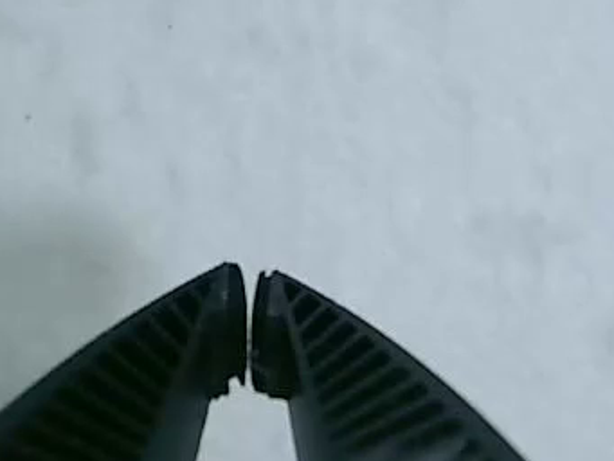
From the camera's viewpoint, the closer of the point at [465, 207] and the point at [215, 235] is the point at [215, 235].
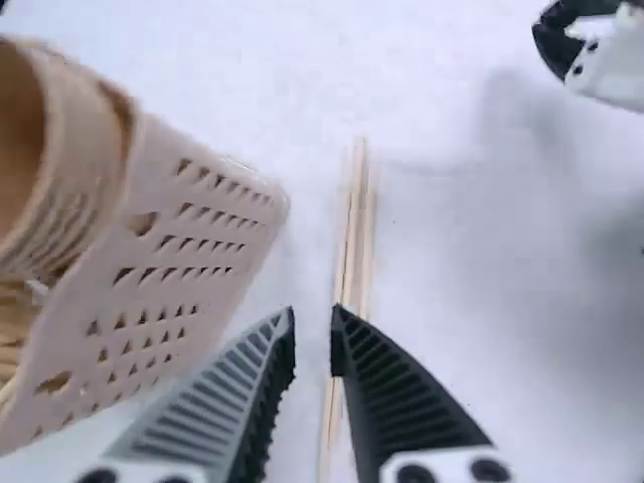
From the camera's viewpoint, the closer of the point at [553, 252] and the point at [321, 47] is the point at [553, 252].
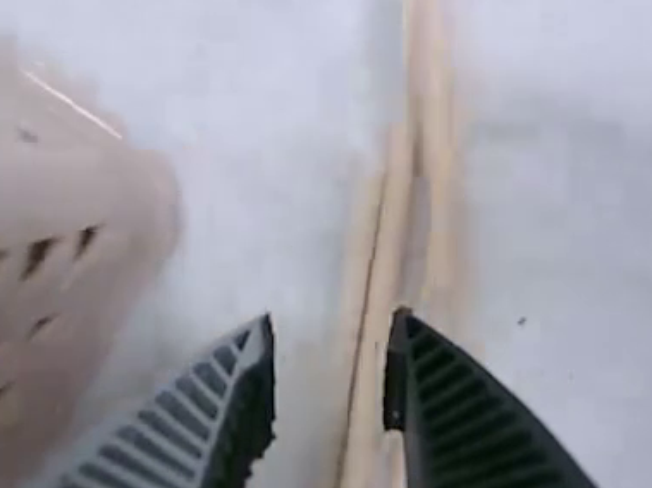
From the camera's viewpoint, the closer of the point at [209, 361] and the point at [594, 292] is the point at [209, 361].
